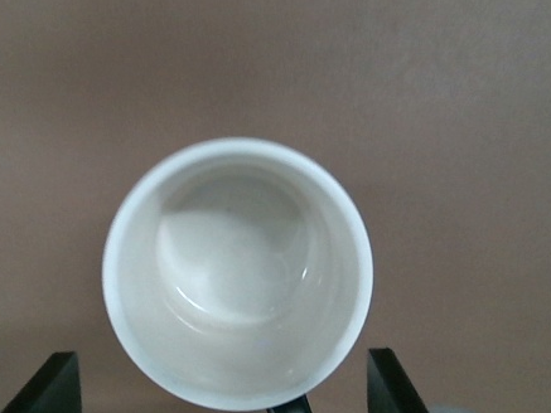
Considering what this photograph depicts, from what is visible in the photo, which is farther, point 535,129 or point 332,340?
point 535,129

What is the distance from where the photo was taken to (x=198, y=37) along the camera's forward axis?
25.5 cm

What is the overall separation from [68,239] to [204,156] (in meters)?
0.109

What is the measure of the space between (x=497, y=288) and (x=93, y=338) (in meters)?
0.216

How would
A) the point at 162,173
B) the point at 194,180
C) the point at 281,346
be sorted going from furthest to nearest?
the point at 194,180 → the point at 281,346 → the point at 162,173

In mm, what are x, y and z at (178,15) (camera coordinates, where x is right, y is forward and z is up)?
(-52, 254, 103)

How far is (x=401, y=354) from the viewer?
267mm

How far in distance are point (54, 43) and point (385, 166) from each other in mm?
188

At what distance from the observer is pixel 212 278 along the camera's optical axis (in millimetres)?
255

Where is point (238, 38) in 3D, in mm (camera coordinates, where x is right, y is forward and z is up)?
(-20, 257, 91)

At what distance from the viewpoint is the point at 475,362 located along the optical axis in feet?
0.886

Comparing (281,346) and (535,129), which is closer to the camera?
(281,346)

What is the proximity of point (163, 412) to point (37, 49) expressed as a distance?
0.666ft

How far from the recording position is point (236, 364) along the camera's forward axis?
0.214 m

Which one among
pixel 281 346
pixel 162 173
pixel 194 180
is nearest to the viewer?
pixel 162 173

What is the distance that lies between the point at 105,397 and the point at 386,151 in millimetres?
197

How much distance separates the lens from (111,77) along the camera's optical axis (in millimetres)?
252

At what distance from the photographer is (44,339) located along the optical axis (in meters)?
0.253

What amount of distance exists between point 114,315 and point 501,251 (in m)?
0.206

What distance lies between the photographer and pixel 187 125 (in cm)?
25.6

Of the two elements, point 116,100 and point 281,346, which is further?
point 116,100

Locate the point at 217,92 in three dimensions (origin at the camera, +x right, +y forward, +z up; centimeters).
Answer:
(-3.1, 25.7, 6.1)

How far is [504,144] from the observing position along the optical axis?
0.269 metres
